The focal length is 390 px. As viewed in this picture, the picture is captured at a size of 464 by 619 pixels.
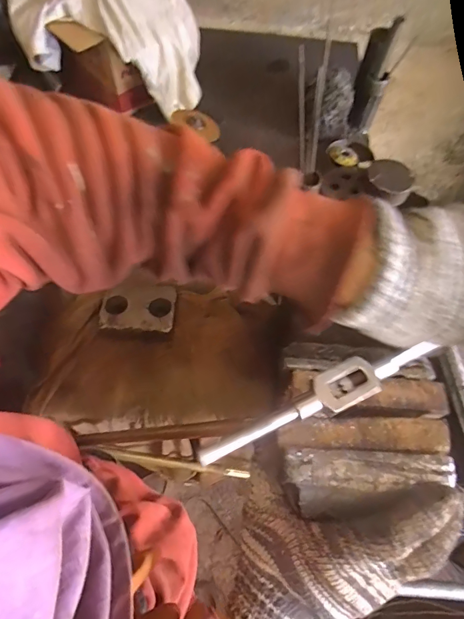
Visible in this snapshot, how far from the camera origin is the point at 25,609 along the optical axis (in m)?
0.17

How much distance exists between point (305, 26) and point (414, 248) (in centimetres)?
86.8

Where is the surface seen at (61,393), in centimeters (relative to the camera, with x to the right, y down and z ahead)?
(-21.5, 10.5, 49.3)

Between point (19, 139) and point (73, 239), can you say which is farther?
point (73, 239)

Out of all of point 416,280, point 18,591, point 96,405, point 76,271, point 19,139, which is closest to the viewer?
point 18,591

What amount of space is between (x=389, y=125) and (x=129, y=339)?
0.93m

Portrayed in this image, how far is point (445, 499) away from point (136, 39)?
0.69m

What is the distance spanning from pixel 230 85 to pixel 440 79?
549mm

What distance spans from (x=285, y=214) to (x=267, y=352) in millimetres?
279

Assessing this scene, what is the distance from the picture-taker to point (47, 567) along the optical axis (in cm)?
18.1

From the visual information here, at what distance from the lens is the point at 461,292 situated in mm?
230

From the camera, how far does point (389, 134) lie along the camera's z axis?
1.07 m

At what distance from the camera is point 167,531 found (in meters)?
0.43

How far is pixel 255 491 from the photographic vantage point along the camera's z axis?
30.7 cm

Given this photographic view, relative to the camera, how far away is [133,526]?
40.0 centimetres

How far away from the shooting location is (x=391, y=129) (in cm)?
105.8

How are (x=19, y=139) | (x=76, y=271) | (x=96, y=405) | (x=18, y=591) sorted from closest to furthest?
(x=18, y=591) → (x=19, y=139) → (x=76, y=271) → (x=96, y=405)

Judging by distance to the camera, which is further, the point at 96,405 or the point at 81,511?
the point at 96,405

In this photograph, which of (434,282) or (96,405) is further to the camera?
(96,405)

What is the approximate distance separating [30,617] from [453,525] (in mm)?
266

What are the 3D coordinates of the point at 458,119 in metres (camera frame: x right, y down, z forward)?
(0.588, -0.495, 1.019)

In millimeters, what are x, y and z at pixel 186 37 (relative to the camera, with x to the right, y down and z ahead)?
(-76, -456, 657)

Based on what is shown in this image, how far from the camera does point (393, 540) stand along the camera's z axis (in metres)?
0.26
